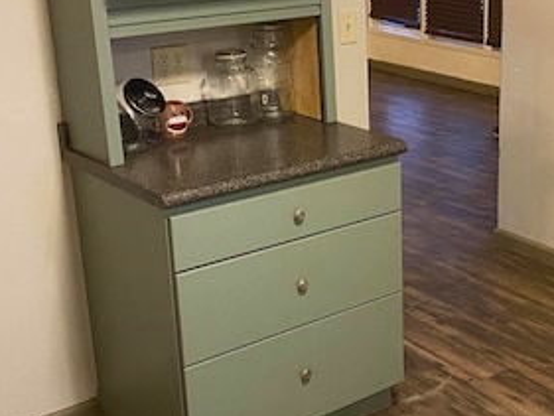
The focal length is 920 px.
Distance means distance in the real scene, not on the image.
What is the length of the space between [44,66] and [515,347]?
189 centimetres

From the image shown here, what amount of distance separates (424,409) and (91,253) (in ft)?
3.80

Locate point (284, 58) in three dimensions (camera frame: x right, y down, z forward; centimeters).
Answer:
(3, -48, 298)

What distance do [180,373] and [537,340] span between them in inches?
59.8

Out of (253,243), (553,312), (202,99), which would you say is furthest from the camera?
(553,312)

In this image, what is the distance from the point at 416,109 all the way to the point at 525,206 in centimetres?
303

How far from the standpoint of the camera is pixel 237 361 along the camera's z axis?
2567 millimetres

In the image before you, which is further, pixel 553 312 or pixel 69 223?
pixel 553 312

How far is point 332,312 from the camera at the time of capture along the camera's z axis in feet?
8.91

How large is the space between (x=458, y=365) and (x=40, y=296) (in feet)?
4.65

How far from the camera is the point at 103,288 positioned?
2794mm

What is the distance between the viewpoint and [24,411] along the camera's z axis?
2.94 meters

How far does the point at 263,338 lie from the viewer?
2.60 m

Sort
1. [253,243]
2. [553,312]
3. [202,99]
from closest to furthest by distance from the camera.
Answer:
[253,243] → [202,99] → [553,312]

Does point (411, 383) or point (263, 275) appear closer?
point (263, 275)

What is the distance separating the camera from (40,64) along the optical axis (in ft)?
8.77

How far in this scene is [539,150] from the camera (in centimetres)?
392

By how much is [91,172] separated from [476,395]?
144cm

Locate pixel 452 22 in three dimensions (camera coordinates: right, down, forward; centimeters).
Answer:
(146, -154, 755)

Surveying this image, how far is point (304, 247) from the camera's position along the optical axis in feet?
8.49

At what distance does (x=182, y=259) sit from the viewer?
2.39 metres

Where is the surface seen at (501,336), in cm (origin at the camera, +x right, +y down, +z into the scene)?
(85, 49, 343)

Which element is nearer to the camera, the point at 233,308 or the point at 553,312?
the point at 233,308
